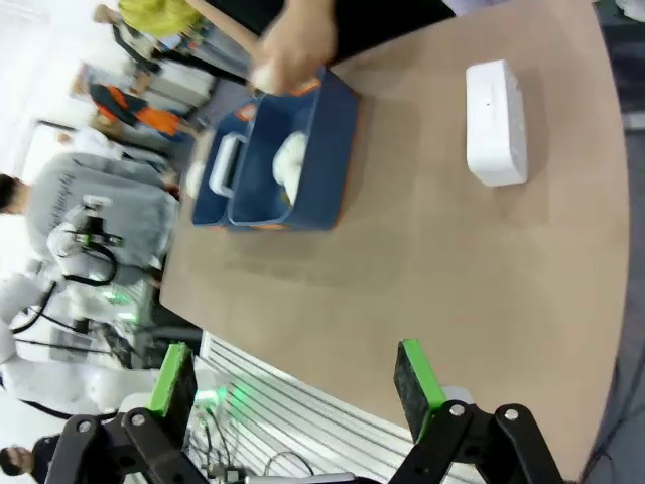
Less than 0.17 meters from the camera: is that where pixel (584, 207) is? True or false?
false
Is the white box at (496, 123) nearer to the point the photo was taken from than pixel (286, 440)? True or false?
true
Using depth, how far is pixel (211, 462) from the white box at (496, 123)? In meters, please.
around 1.155 meters
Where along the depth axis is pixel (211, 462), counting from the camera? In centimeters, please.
around 97.7 centimeters
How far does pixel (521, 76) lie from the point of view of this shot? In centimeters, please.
around 37.3 centimeters
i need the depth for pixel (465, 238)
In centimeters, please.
around 40.3 centimeters
